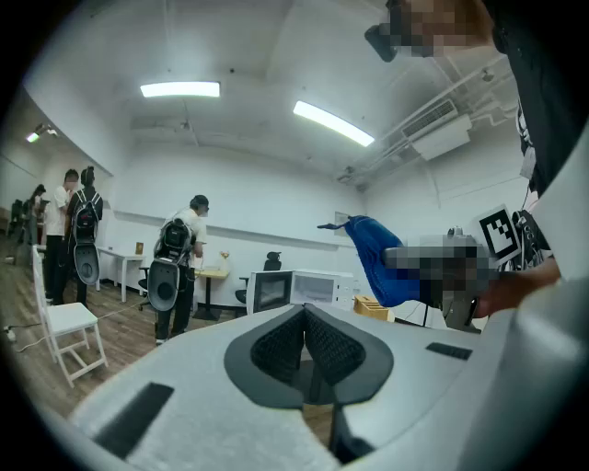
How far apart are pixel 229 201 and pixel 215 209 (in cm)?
29.2

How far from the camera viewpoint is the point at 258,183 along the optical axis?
2.567 meters

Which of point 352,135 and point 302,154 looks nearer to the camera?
point 352,135

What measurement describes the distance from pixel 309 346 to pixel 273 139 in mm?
2995

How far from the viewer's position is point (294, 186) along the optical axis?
2817 mm

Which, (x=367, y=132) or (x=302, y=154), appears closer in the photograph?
(x=367, y=132)

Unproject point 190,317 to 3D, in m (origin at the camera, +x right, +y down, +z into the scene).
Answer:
(-1.650, 1.264, 1.650)

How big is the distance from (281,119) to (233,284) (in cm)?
302.5

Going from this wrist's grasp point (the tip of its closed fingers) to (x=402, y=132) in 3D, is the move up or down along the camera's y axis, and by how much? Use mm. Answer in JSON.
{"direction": "up", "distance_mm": 1592}

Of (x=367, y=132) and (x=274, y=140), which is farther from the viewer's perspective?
(x=274, y=140)

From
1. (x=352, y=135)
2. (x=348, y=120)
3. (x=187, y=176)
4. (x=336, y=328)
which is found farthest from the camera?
(x=187, y=176)

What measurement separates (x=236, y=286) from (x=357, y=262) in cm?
274.3

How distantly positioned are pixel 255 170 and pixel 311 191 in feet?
4.110

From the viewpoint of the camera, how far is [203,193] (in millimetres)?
2211

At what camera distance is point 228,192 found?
7.775 ft

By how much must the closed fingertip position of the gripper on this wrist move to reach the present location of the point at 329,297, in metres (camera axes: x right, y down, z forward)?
(0.252, 0.449, 0.956)

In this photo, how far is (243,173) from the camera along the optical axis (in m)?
2.489

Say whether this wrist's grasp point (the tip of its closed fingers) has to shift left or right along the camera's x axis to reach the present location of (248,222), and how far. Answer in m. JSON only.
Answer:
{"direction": "left", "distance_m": 0.904}

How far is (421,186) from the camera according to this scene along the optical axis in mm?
1985

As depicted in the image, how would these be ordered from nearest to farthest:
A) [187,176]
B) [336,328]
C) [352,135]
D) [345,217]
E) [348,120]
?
[336,328]
[348,120]
[352,135]
[187,176]
[345,217]

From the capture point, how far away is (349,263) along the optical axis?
316.2 centimetres

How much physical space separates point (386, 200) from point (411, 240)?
110.4 cm

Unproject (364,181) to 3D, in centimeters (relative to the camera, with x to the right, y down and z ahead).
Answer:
(169.3, -138.3, 319.7)

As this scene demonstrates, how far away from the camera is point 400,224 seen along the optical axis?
7.750 feet

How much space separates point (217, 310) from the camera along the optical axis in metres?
2.116

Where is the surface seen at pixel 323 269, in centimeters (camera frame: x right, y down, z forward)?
(55.2, 73.5, 293.4)

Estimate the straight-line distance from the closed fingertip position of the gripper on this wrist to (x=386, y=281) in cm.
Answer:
13.0
